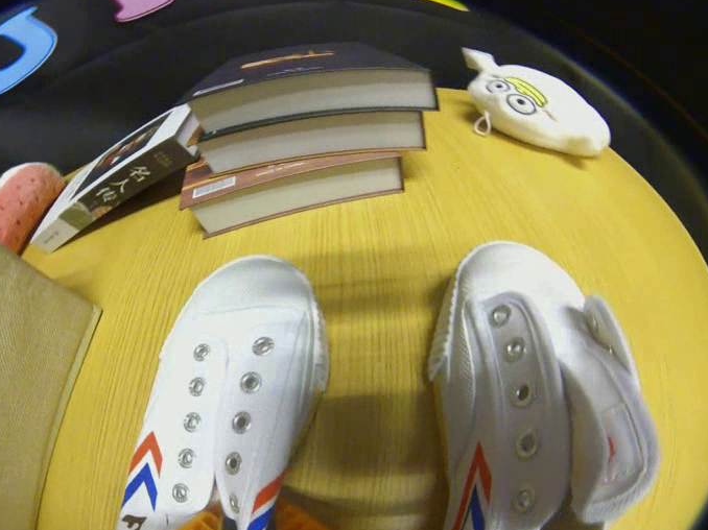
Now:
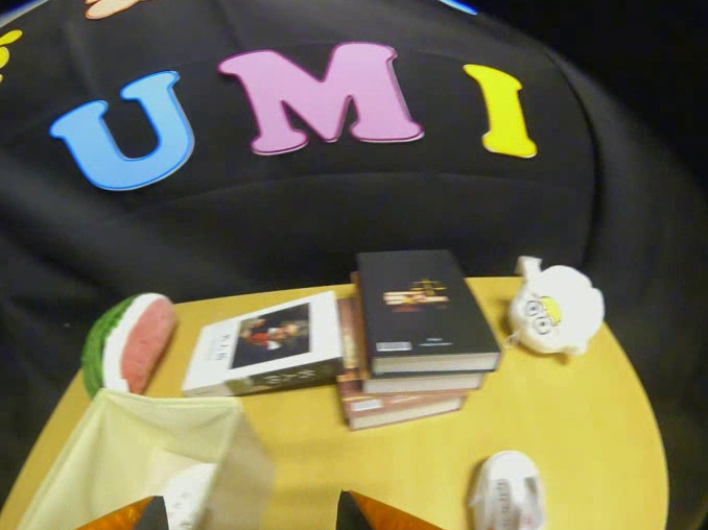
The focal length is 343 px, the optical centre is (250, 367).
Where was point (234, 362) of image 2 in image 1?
[77, 192]
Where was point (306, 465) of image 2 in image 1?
[140, 297]
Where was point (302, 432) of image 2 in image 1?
[142, 254]
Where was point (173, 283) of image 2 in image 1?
[68, 152]
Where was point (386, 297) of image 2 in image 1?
[244, 65]
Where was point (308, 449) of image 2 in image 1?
[146, 277]
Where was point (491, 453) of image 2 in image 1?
[470, 258]
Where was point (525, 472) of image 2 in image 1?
[550, 277]
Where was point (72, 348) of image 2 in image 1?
out of view
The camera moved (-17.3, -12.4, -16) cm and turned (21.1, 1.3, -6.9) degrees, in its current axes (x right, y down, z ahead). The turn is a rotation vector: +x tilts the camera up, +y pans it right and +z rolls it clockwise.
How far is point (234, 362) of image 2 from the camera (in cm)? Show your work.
Match in image 1: (77, 192)
Lens distortion: too large to triangulate
Depth ≈ 55.1 cm
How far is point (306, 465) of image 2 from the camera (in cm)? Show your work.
Match in image 1: (140, 297)
Lens distortion: too large to triangulate
Depth ≈ 43.7 cm
